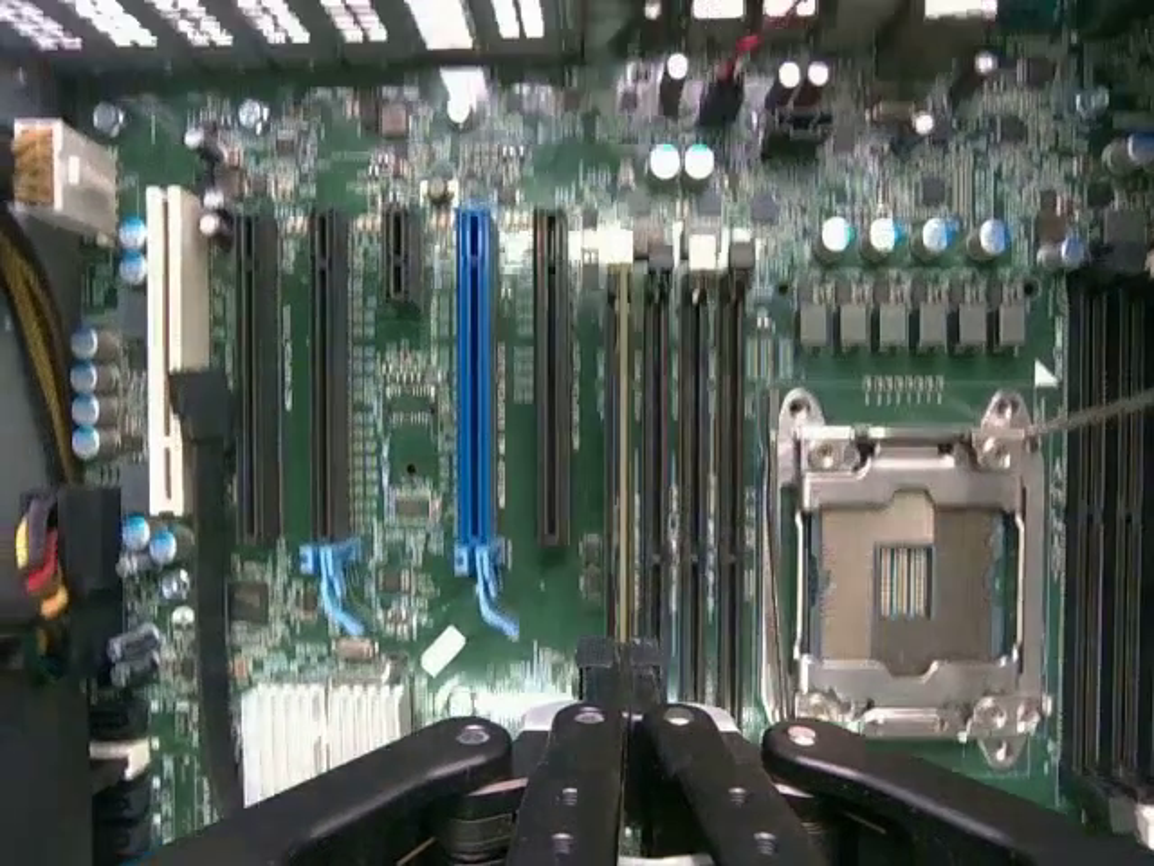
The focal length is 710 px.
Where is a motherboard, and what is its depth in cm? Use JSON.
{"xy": [671, 350], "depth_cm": 19.4}
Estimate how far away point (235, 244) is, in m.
0.193
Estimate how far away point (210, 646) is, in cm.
19.6
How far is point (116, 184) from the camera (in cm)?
19.8
